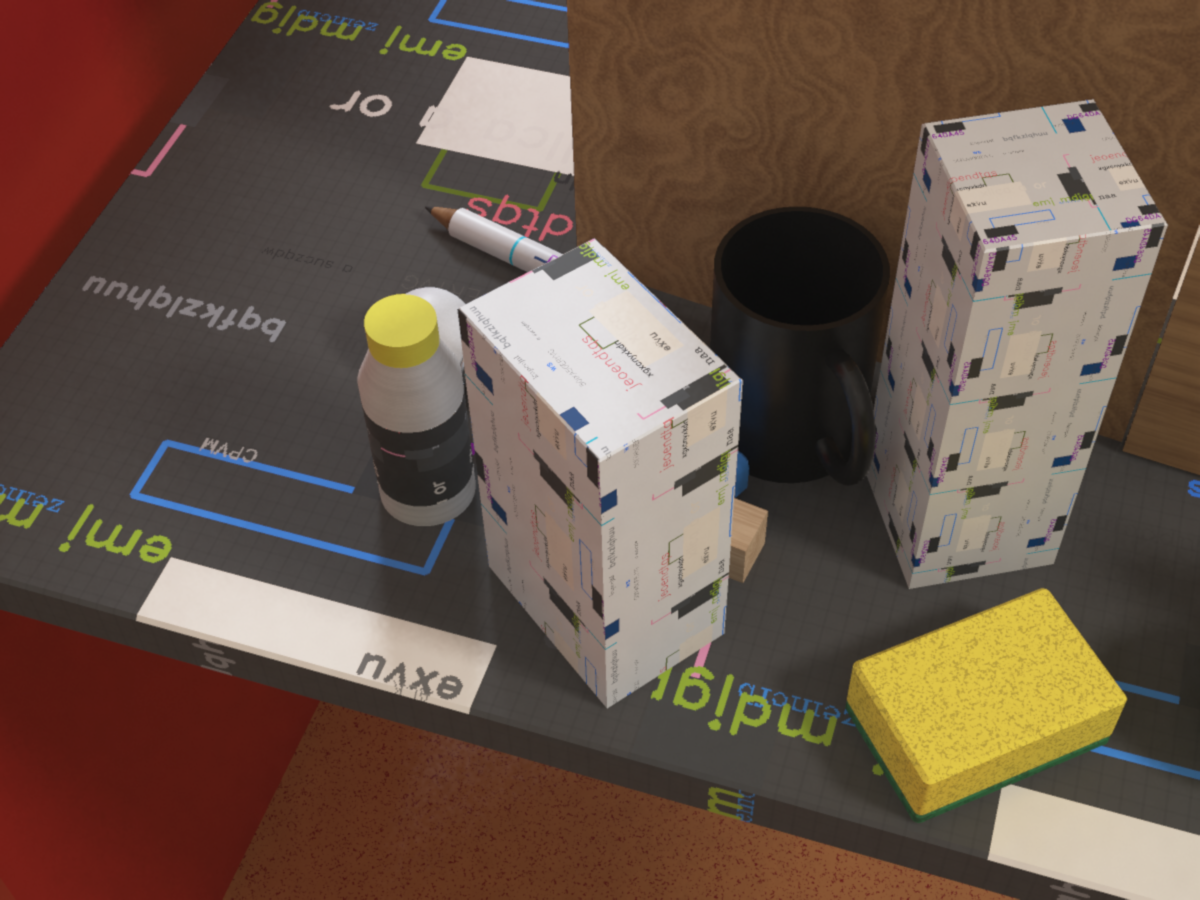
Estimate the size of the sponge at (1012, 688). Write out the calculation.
Real size ≈ 9.8 cm
Opposite edges: (870, 749), (1094, 654)
Size in the image = √((1094 - 870)² + (749 - 654)²) = 243 px
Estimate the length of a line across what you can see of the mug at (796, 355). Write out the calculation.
Real size ≈ 12.6 cm
Opposite edges: (791, 482), (804, 207)
Size in the image = √((804 - 791)² + (482 - 207)²) = 275 px
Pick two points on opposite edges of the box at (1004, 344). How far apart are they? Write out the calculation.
Real size ≈ 9.9 cm
Opposite edges: (888, 325), (1120, 364)
Size in the image = √((1120 - 888)² + (364 - 325)²) = 235 px
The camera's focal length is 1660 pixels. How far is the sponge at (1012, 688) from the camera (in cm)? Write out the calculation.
Depth = focal length × real size / size in the image = 1660 × 9.8 / 243 = 66.9 cm
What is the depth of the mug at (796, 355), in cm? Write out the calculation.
Depth = focal length × real size / size in the image = 1660 × 12.6 / 275 = 76.1 cm
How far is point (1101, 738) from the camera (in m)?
0.68
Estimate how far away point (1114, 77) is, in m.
0.64
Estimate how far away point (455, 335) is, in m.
0.78
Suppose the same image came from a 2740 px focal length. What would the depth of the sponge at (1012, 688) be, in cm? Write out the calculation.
Depth = focal length × real size / size in the image = 2740 × 9.8 / 243 = 110.5 cm
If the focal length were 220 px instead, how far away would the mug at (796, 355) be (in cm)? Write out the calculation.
Depth = focal length × real size / size in the image = 220 × 12.6 / 275 = 10.1 cm
